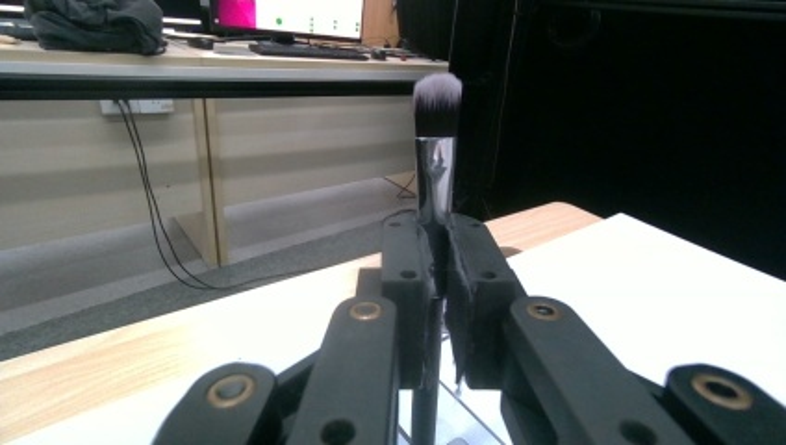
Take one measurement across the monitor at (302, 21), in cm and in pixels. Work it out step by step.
Actual size: about 60.7 cm
Edges: (212, 21), (360, 21)
Apparent size = 360 - 212 = 148 px
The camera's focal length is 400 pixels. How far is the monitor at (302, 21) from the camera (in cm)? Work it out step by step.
Depth = focal length * actual size / apparent size = 400 * 60.7 / 148 = 164.1 cm
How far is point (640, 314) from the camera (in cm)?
40.4
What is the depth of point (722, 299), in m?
0.45
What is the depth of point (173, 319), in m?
0.35
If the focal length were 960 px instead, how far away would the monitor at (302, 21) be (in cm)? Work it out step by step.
Depth = focal length * actual size / apparent size = 960 * 60.7 / 148 = 393.7 cm
